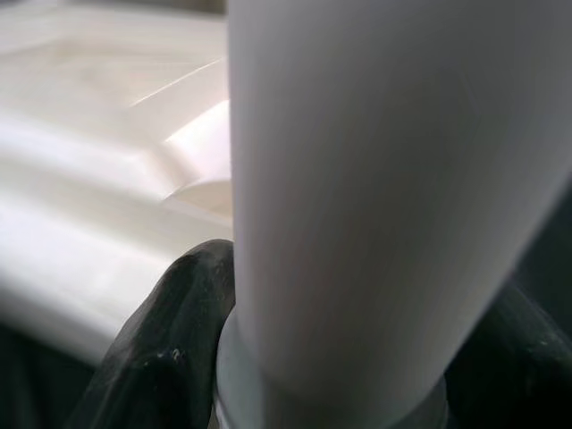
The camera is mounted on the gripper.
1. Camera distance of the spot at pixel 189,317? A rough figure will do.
0.06 m
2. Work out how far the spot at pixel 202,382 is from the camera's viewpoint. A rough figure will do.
0.06 m
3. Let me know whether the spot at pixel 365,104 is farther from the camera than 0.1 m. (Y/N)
N
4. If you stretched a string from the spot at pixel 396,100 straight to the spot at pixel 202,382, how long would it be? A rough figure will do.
0.05 m
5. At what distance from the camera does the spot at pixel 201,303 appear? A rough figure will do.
0.06 m
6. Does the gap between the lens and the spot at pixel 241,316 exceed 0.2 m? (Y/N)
N
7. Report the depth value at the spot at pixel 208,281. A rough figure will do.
0.07 m
